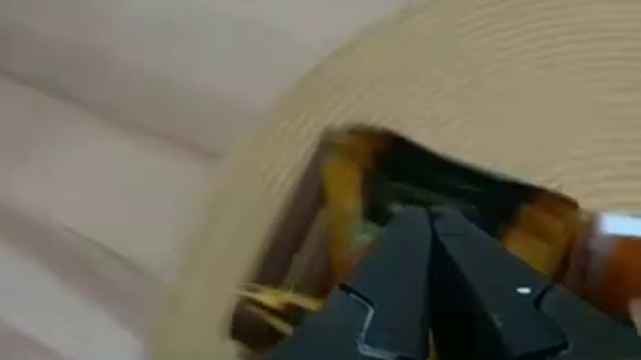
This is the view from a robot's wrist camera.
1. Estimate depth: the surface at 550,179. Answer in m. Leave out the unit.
0.229
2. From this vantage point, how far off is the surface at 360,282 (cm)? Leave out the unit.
7.6
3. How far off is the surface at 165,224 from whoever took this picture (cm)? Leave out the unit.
26.8
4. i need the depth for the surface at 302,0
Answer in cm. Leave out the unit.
30.1
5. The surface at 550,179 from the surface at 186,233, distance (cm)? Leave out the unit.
14.9
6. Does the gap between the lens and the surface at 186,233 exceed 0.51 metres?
nope
